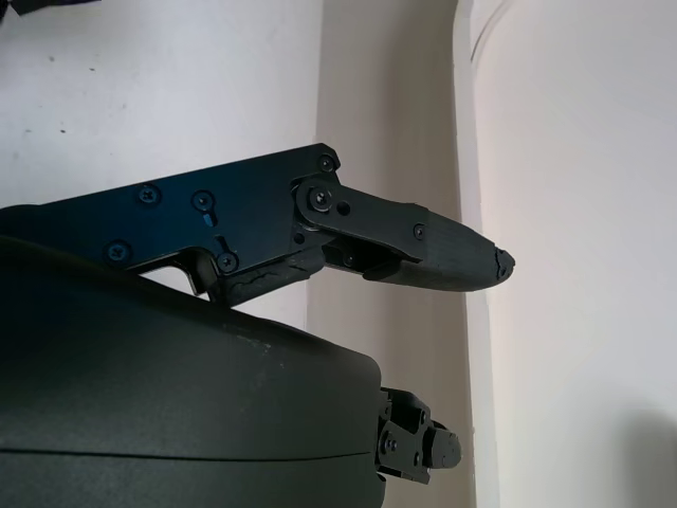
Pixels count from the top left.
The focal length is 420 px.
- Where along the depth axis is point [76, 36], counting from the camera in centimeters? Just the number.
= 25.7
- Can you measure point [76, 36] to point [90, 116] in centimeters? Just the number.
= 4.8
- What's nearer the camera in this picture, point [225, 284] or point [90, 116]?
= point [225, 284]
- which one is more distant point [93, 200] or point [279, 144]
= point [279, 144]
